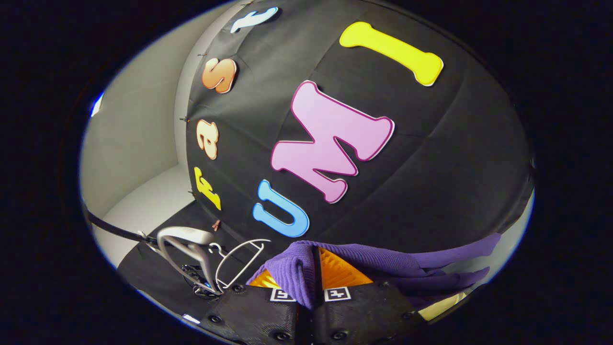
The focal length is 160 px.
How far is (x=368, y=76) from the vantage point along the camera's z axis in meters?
0.279

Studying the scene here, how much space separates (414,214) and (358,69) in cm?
49.5

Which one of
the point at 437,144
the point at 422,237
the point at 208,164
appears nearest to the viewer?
the point at 437,144

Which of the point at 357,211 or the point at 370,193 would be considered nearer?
the point at 370,193

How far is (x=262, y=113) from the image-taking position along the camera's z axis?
1.499ft

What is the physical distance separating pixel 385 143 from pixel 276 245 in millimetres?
802

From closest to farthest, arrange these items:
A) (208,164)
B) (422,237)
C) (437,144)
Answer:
(437,144)
(422,237)
(208,164)

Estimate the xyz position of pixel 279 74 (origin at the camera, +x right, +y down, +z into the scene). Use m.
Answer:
(-0.087, -0.360, 0.369)

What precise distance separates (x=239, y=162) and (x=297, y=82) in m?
0.429

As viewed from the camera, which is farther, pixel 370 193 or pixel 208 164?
pixel 208 164

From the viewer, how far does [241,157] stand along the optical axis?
589 mm

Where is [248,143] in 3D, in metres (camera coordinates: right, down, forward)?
(-0.224, -0.143, 0.538)

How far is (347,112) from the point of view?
13.66 inches

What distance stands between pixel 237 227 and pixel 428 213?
107.0 centimetres

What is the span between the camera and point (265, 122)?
467 millimetres

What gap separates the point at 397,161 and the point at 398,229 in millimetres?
277

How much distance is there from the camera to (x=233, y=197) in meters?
0.750

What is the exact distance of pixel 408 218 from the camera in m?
0.395

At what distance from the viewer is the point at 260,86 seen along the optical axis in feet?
1.357

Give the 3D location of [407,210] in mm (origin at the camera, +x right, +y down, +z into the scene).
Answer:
(303, 115, 385)

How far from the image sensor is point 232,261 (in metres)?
0.953

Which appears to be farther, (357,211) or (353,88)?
(357,211)

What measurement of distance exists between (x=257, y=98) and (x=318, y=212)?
499 millimetres
